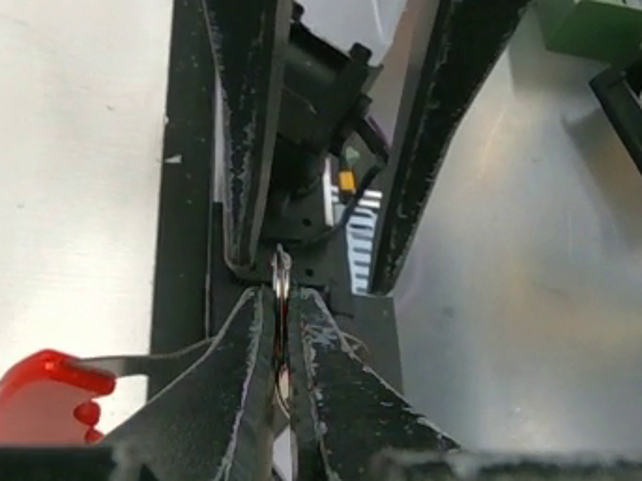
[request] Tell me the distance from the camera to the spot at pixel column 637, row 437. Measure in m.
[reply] Roughly 0.585 m
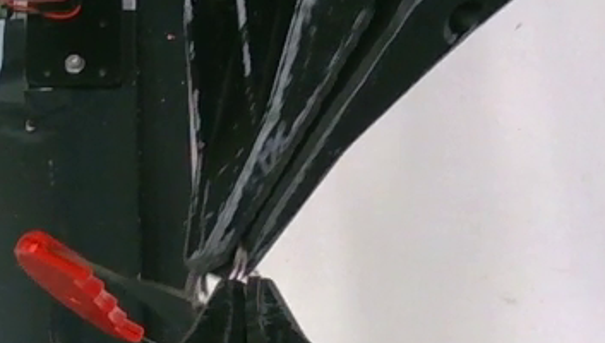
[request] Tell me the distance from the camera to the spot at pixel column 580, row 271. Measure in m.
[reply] Roughly 0.567 m
